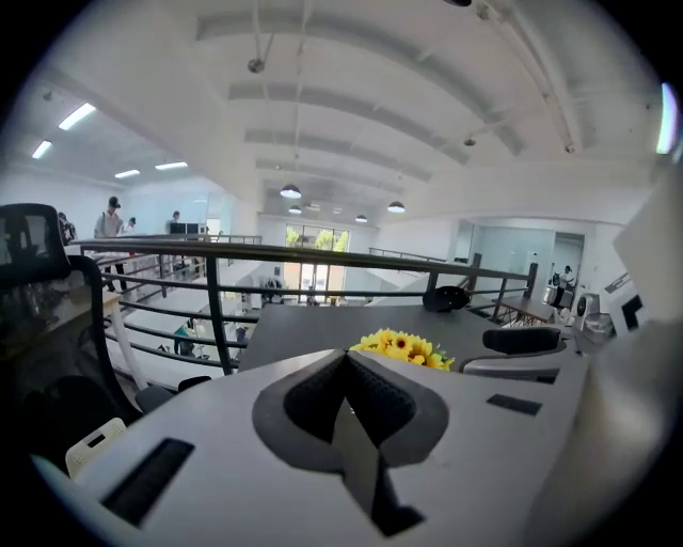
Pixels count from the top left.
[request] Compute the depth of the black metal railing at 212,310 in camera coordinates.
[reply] About 0.730 metres from the camera.
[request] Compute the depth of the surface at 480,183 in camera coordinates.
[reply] About 3.333 metres from the camera.
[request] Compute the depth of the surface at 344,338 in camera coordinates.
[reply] About 0.540 metres from the camera.
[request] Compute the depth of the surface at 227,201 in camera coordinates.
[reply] About 4.050 metres from the camera.
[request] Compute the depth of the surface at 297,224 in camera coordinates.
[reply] About 6.339 metres from the camera.
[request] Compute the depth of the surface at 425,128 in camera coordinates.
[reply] About 2.719 metres from the camera.
